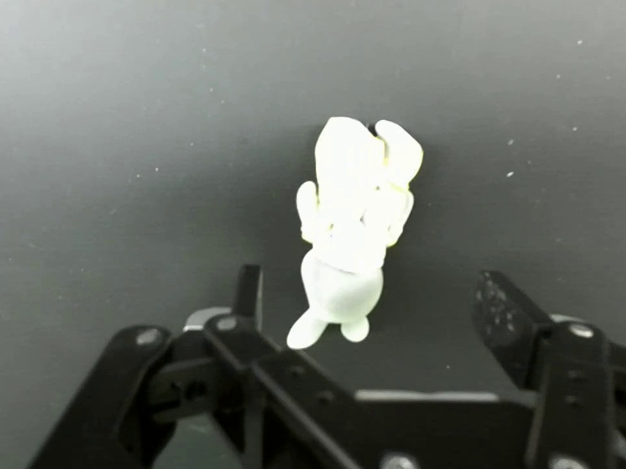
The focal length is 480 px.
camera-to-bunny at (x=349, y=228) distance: 20.0 cm
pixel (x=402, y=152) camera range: 19.6 cm
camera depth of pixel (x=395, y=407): 9.3 cm
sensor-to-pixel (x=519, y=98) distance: 19.6 cm
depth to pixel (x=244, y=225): 21.2 cm
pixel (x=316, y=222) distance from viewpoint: 20.2 cm
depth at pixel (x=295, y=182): 20.6 cm
